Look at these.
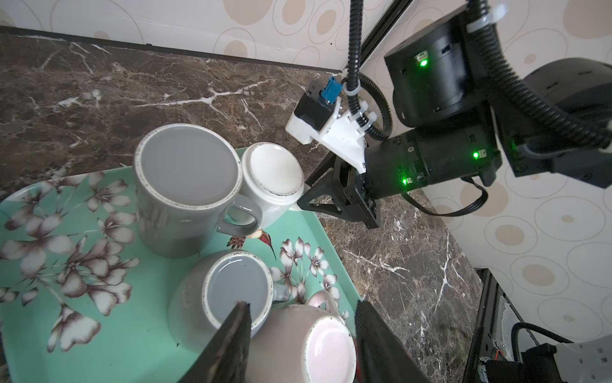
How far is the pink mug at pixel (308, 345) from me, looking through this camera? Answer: 161 mm
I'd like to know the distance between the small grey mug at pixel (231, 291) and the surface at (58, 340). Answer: 147 mm
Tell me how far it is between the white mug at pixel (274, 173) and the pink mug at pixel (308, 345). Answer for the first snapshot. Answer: 160 mm
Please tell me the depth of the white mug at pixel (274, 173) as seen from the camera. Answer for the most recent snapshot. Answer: 249 mm
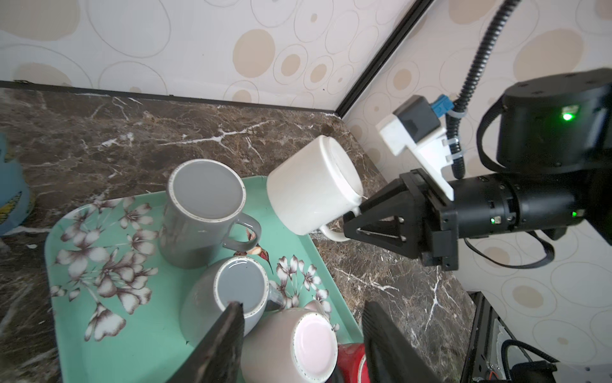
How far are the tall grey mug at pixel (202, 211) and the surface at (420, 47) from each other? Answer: 757 mm
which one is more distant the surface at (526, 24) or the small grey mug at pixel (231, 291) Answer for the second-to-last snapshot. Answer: the surface at (526, 24)
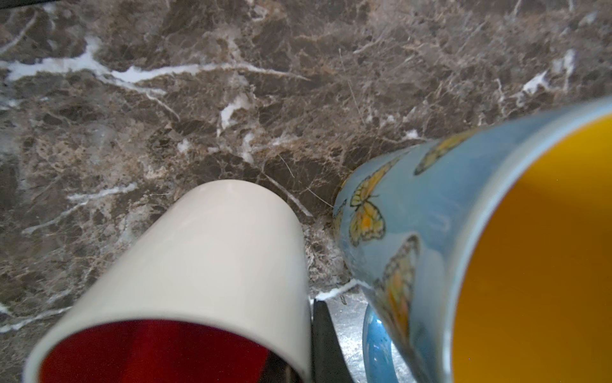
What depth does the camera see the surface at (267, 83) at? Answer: 146 mm
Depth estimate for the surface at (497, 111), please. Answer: 154 mm
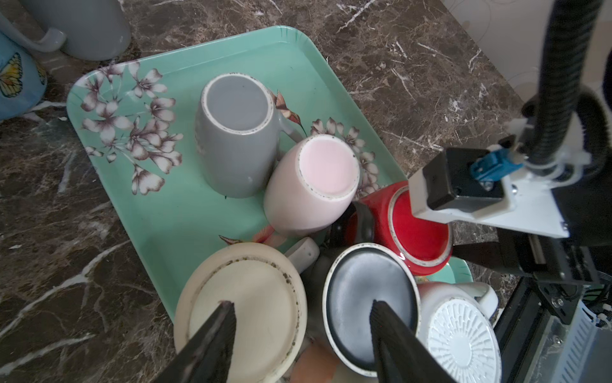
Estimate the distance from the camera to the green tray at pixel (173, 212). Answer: 219 mm
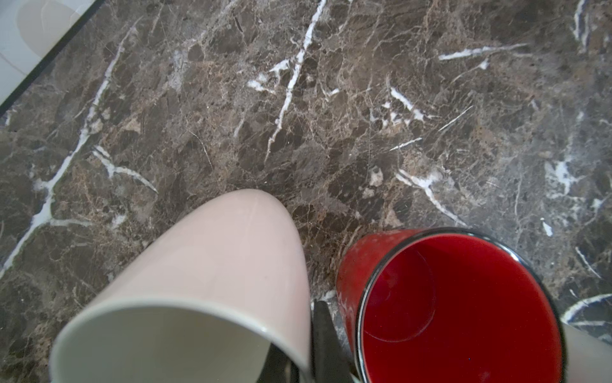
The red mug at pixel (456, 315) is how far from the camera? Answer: 141 mm
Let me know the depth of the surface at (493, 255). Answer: 99 mm
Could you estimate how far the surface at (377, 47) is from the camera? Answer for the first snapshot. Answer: 686 mm
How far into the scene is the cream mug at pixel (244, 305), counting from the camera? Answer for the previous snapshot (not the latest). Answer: 127 mm
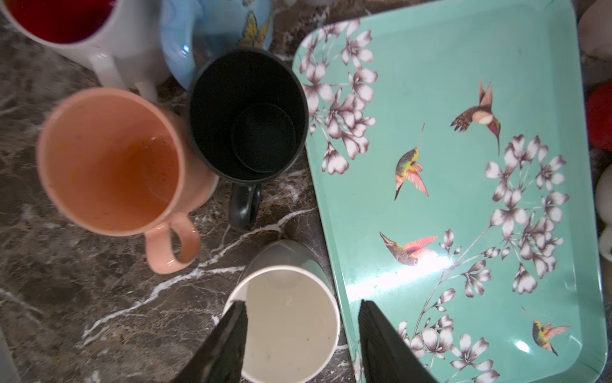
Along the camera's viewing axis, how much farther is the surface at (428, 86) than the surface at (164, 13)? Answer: 112 mm
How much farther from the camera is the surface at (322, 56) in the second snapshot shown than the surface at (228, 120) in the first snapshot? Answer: 235 mm
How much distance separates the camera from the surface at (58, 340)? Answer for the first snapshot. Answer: 167 mm
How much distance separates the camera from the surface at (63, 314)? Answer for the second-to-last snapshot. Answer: 174 mm
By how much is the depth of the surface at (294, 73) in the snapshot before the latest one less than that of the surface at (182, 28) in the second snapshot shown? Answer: 175 mm
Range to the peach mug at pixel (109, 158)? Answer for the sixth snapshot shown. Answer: 179 mm
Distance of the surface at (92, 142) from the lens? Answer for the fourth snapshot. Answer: 209 mm
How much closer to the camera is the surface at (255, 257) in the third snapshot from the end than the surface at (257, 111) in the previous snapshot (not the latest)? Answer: 60 mm
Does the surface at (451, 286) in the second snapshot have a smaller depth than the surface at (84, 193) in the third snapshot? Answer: no
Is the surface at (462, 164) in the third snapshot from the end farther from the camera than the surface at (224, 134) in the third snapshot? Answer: no
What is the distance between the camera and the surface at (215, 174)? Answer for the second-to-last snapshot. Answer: 188 mm
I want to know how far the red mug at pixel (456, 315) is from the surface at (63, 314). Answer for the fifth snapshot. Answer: 299 mm
